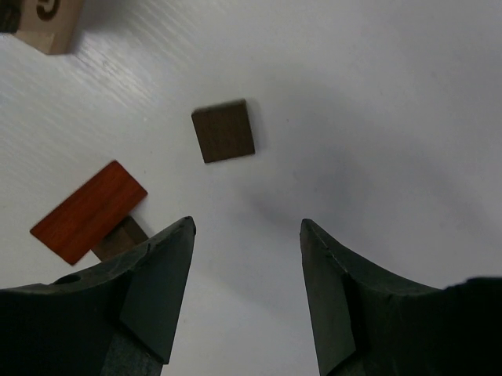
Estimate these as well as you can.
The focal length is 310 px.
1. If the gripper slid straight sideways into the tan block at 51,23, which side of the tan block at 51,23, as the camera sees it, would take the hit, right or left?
right
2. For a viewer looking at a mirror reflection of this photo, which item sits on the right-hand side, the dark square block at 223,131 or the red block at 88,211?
the red block
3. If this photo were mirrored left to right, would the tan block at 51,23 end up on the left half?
no
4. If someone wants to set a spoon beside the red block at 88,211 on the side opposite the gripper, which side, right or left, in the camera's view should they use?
left
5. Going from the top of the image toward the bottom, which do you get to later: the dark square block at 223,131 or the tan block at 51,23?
the dark square block
